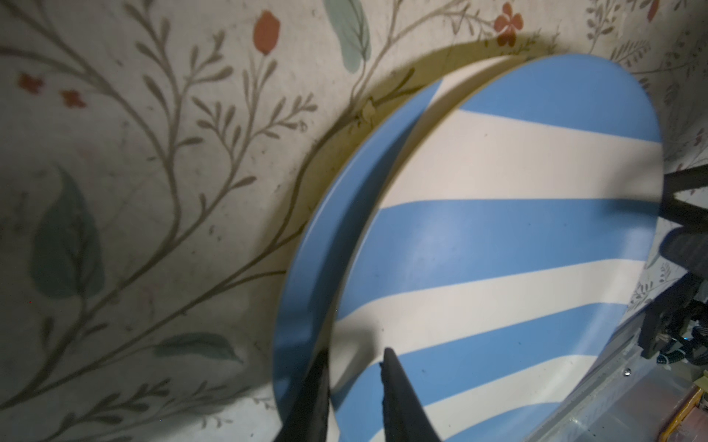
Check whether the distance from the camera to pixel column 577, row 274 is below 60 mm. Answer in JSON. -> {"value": false}
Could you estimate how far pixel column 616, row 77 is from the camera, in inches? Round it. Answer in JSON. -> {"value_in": 4}
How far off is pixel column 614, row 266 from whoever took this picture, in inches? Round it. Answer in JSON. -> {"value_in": 6}
